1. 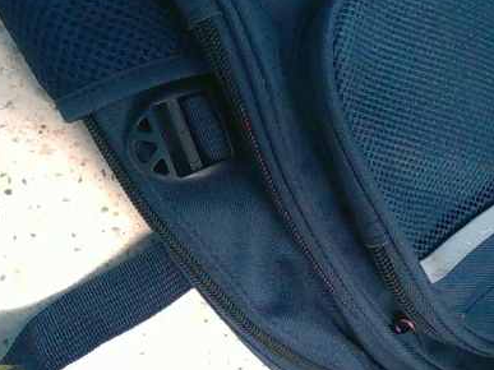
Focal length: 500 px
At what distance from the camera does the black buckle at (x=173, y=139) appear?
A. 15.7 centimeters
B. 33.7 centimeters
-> A
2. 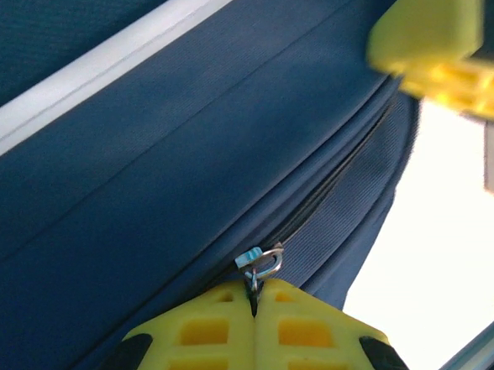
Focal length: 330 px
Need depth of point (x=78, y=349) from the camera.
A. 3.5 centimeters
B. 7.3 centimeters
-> B
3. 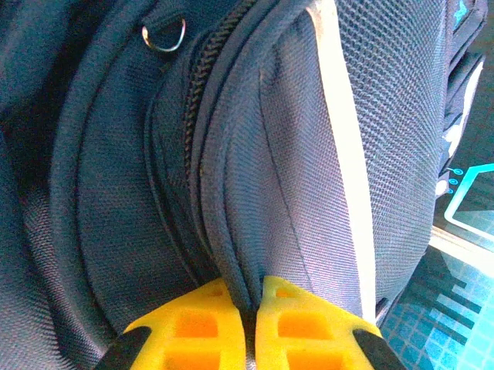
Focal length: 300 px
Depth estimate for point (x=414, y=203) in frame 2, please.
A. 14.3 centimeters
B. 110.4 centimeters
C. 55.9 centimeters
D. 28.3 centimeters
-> D
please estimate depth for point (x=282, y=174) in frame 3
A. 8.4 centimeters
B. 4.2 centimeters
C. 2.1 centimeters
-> A
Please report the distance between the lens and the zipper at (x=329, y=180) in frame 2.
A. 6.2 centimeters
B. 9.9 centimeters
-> B
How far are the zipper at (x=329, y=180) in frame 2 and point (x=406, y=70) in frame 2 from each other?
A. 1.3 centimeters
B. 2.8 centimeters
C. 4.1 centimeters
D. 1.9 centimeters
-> C
